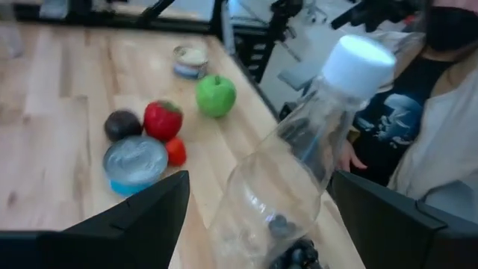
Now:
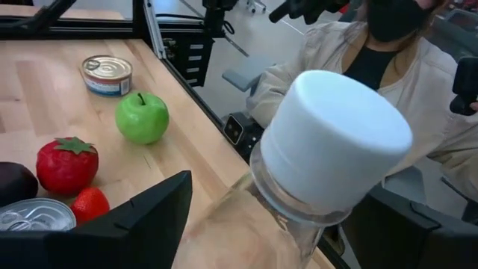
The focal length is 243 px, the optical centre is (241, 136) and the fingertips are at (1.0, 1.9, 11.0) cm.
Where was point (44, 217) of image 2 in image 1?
[148, 149]
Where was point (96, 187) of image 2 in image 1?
[180, 139]
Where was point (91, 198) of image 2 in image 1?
[176, 145]
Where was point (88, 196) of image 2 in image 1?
[174, 143]
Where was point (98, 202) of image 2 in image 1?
[181, 148]
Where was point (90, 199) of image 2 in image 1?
[176, 145]
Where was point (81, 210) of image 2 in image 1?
[170, 151]
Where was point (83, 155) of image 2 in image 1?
[174, 114]
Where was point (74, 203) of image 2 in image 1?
[166, 146]
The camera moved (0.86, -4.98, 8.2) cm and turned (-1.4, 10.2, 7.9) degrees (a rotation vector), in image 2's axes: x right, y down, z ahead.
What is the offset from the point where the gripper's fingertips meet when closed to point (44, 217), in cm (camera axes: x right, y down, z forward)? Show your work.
Match in image 1: (148, 149)
Lens distortion: small
With the camera's turn undone = (148, 149) rotated by (1.4, -10.2, -7.9) degrees = (97, 161)
Shift in y = 161 - 217 = -56 px
Pixels from centre = 161 - 136 = 25 px
Depth = (focal length · move down - pixels from centre · move ahead) / shift = (243 · (-4.98) - 25 · 8.2) / (-56) = (-1210.14 - 205) / (-56) = -1415.14 / (-56) = 25.3 cm
Right of the camera ≈ -20.8 cm
Down from the camera ≈ 8.6 cm
Offset = (right, down, depth) - fingertips = (-20.8, 8.6, 25.3) - (1.0, 1.9, 11.0) = (-21.8, 6.7, 14.3) cm
Between the fingers? no
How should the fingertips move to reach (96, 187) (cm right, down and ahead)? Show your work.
Match in image 1: (180, 139)
Lens distortion: small
With the camera's turn undone = (180, 139) rotated by (1.4, -10.2, -7.9) degrees = (132, 145)
Shift in y = 145 - 187 = -42 px
Pixels from centre = 145 - 136 = 9 px
Depth = (focal length · move down - pixels from centre · move ahead) / shift = (243 · (-4.98) - 9 · 8.2) / (-42) = (-1210.14 - 73.8) / (-42) = -1283.94 / (-42) = 30.6 cm
Right of the camera = (x - centre x) · depth / focal length = (96 - 241) · 30.6 / 243 = -18.3 cm
Down from the camera = (y - centre y) · depth / focal length = (187 - 136) · 30.6 / 243 = 6.4 cm
Offset = (right, down, depth) - fingertips = (-18.3, 6.4, 30.6) - (1.0, 1.9, 11.0) = (-19.3, 4.5, 19.6) cm
Between the fingers? no
